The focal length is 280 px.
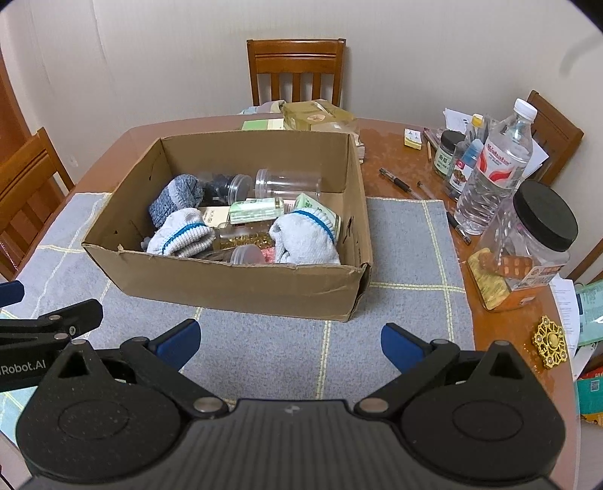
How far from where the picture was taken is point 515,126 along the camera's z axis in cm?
23.5

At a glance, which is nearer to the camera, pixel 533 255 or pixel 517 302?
pixel 533 255

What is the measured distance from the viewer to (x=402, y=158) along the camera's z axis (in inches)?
19.50

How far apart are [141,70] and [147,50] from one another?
112 mm

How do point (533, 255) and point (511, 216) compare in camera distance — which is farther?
point (511, 216)

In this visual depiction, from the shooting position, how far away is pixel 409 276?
32.7 centimetres

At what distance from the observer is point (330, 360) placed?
271 mm

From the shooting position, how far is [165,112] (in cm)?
115.2

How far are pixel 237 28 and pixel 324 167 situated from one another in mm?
951

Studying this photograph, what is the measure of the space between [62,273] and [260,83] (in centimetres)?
101.7

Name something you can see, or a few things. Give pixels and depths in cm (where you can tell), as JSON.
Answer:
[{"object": "dark-filled jar", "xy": [226, 187], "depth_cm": 37.5}, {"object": "water bottle", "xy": [498, 166]}, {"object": "gold ornament", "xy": [550, 341]}, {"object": "clear empty jar", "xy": [288, 185]}, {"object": "small green packet", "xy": [256, 211], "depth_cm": 31.5}, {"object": "black-lidded jar", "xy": [535, 241]}]

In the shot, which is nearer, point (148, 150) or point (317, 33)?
point (148, 150)

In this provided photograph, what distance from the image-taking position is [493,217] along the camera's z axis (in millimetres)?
289

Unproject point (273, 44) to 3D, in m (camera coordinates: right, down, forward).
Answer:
(-0.070, -0.821, 0.844)

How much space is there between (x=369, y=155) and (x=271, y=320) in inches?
14.70

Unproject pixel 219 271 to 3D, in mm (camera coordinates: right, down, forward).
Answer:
(-60, 11, 228)

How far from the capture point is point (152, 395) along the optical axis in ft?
0.181

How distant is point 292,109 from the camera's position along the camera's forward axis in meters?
0.460
